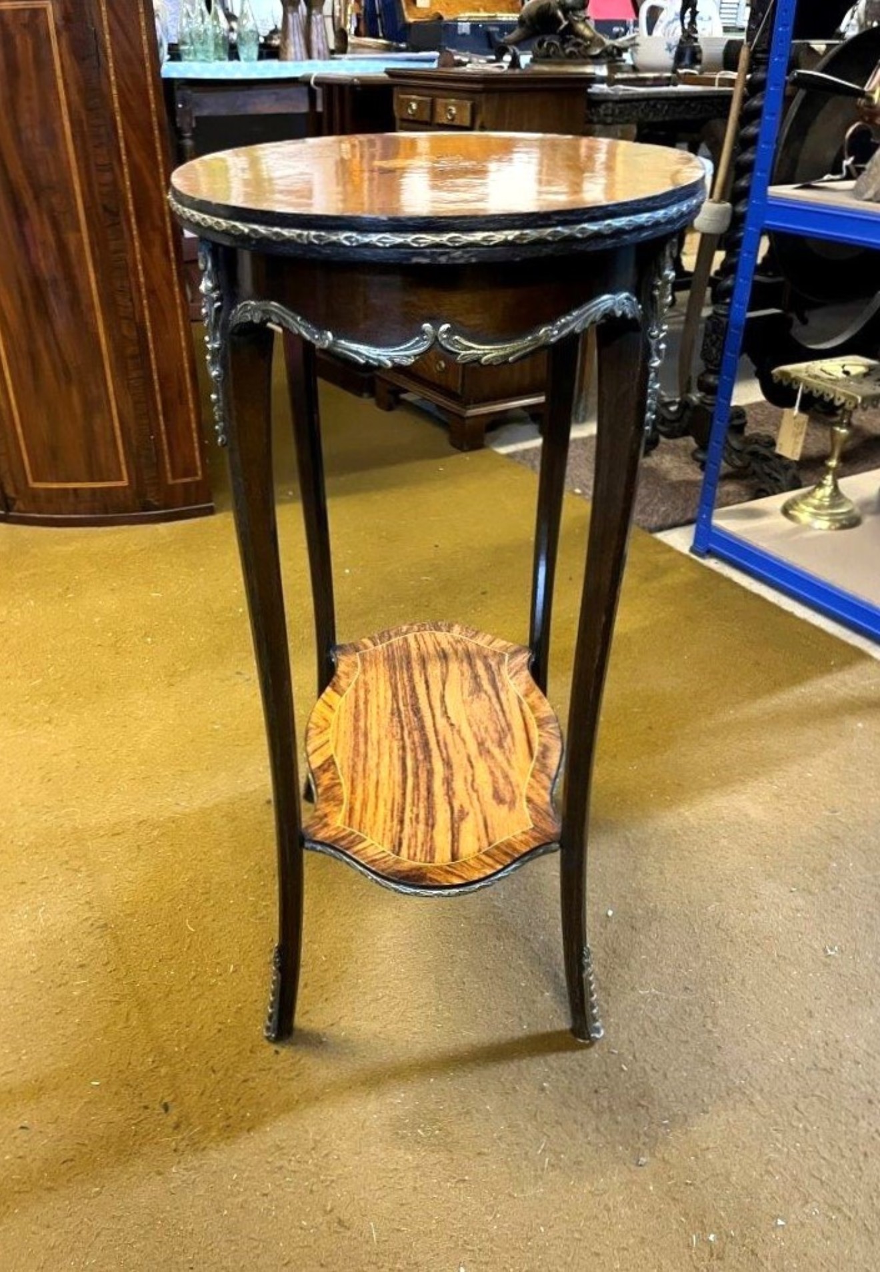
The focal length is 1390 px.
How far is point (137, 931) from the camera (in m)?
1.479
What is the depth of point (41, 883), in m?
1.541
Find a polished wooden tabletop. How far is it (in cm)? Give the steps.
Pixel: (435, 178)
Edges: (172, 182), (702, 171)
Size in the image = √((702 - 172)² + (182 - 171)²) = 530 px
True size ≈ 41.2 cm
Depth = focal length · true size / size in the image = 1390 · 41.2 / 530 = 108.1 cm
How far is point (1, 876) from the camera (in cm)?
155.0
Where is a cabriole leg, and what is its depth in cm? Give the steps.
Pixel: (595, 635)
Edges: (575, 1032), (626, 325)
Size in the image = √((626 - 575)² + (1032 - 325)²) = 709 px
True size ≈ 58.5 cm
Depth = focal length · true size / size in the image = 1390 · 58.5 / 709 = 114.7 cm
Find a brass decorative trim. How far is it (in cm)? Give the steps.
Pixel: (451, 239)
Edges: (187, 224), (691, 220)
Size in the image = √((691 - 187)² + (224 - 220)²) = 504 px
True size ≈ 34.9 cm
Depth = focal length · true size / size in the image = 1390 · 34.9 / 504 = 96.3 cm
